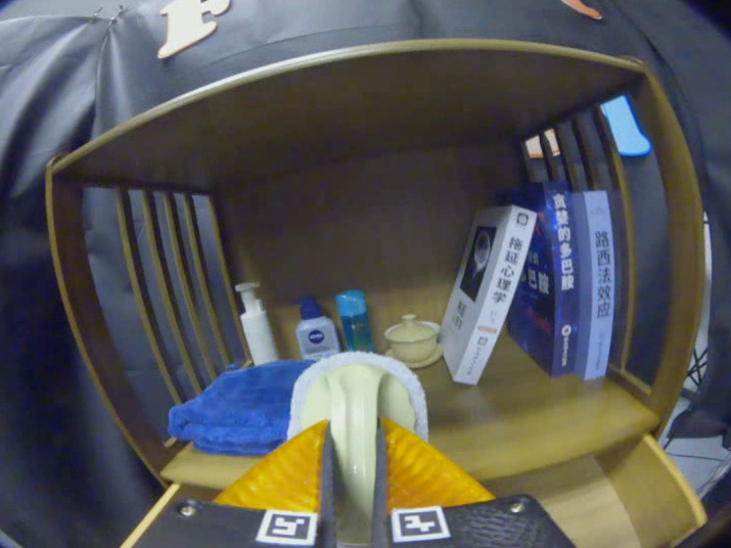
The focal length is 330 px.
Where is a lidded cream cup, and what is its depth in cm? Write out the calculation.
Pixel: (413, 338)
Endpoints: (385, 347), (437, 337)
Span in pixels = sqrt((437 - 385)**2 + (347 - 337)**2) = 53 px
Physical span ~ 7.5 cm
Distance = focal length * physical span / span in pixels = 330 * 7.5 / 53 = 46.7 cm
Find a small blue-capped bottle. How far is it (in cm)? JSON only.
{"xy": [317, 332], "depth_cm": 49.5}
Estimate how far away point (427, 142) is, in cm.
45.0
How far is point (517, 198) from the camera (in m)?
0.37
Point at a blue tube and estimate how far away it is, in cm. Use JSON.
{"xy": [355, 320], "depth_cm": 47.1}
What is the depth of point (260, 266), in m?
0.56
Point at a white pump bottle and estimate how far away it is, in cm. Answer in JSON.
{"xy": [256, 320], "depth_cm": 49.7}
